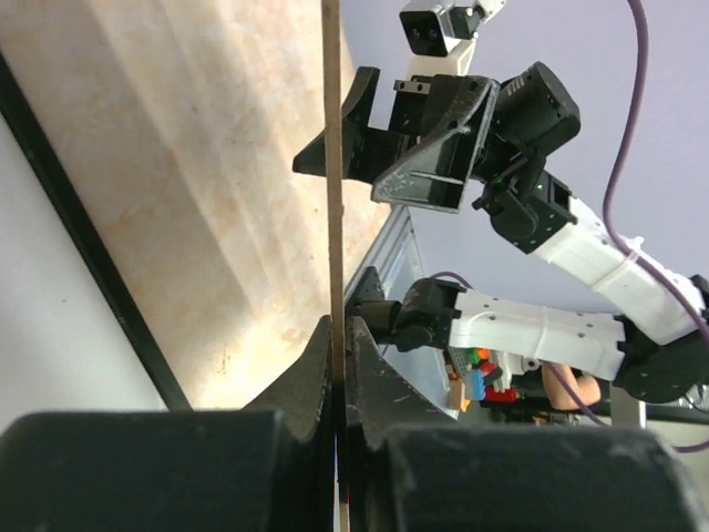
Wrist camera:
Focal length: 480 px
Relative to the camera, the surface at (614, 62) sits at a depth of 68.1 centimetres.
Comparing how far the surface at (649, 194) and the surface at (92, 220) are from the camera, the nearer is the surface at (92, 220).
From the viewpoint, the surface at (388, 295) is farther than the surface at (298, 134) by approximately 21.9 centimetres.
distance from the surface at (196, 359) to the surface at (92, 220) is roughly 14.8 centimetres
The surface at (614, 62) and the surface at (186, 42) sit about 58.8 centimetres from each other.
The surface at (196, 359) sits 41.1 centimetres from the camera.
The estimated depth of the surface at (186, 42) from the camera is 41.6 centimetres.
